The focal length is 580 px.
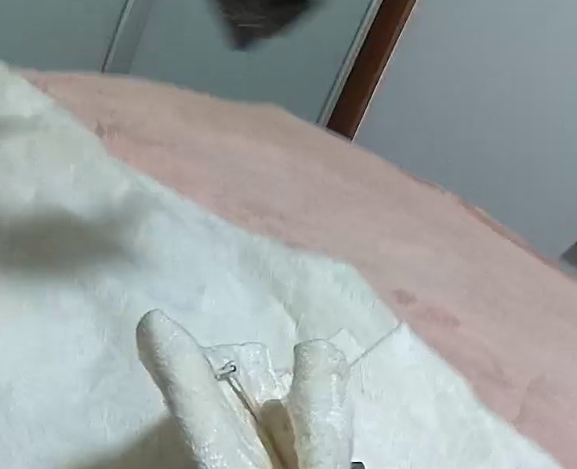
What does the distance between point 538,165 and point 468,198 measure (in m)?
0.232

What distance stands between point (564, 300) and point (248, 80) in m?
1.045

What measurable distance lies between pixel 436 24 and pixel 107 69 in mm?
1077

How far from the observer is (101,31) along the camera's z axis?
99.2 centimetres

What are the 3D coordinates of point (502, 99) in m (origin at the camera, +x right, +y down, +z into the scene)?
(0.608, -0.410, 1.605)

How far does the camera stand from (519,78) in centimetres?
157.6

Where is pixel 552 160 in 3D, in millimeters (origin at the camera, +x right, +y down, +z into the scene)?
(726, -229, 1529)

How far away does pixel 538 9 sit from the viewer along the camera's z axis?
5.034ft

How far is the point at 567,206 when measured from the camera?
1.504 m

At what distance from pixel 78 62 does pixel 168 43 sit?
9.11 inches

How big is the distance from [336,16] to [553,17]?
62.2cm

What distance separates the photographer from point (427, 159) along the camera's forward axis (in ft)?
5.677

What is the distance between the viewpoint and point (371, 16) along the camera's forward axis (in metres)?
1.752

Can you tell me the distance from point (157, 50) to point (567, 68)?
3.611 ft

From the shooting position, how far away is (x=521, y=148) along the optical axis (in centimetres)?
157.7

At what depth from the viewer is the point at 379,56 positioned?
1770 mm

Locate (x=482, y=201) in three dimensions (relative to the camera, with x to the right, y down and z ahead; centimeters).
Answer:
(55.4, -10.8, 164.1)

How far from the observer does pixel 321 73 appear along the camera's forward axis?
1.699 m
